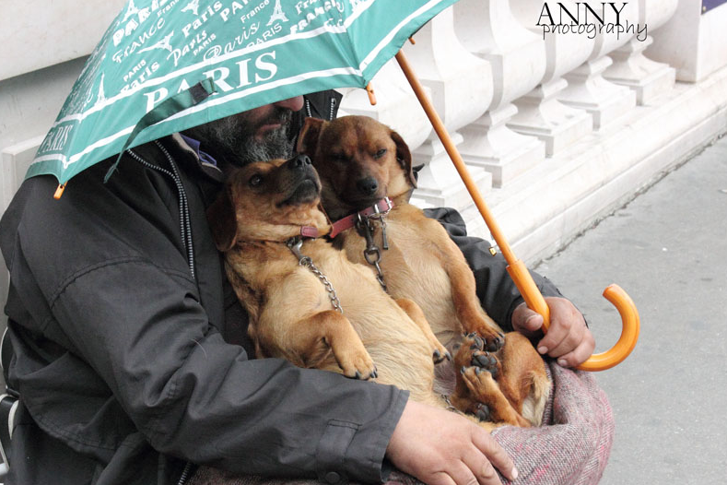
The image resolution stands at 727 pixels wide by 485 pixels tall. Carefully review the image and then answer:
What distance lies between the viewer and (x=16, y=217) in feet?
7.27

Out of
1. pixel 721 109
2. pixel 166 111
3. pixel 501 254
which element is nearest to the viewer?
pixel 166 111

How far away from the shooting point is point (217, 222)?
236cm

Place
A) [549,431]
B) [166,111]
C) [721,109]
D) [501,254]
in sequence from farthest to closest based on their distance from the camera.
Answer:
[721,109], [501,254], [549,431], [166,111]

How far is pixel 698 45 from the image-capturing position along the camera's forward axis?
20.1 ft

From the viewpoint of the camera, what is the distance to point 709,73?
638 cm

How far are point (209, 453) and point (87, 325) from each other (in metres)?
0.33

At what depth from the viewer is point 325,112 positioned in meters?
2.95

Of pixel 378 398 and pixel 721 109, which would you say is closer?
pixel 378 398

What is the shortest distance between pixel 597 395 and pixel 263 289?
2.54 ft

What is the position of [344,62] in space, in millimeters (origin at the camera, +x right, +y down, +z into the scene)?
(-32, -296, 1819)

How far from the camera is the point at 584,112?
5.43 metres

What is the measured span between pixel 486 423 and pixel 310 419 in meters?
0.52

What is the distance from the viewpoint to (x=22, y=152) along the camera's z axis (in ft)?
7.88

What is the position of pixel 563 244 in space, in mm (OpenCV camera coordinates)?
(897, 10, 4998)

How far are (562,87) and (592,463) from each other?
3310 millimetres

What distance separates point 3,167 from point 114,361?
0.63 meters

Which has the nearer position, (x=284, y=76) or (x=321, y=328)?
(x=284, y=76)

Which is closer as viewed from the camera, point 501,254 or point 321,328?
point 321,328

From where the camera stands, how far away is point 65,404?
2200 millimetres

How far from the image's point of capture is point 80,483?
7.17ft

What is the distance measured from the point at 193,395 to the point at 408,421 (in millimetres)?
401

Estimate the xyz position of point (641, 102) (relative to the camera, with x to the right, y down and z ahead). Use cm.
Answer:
(147, -74, 590)
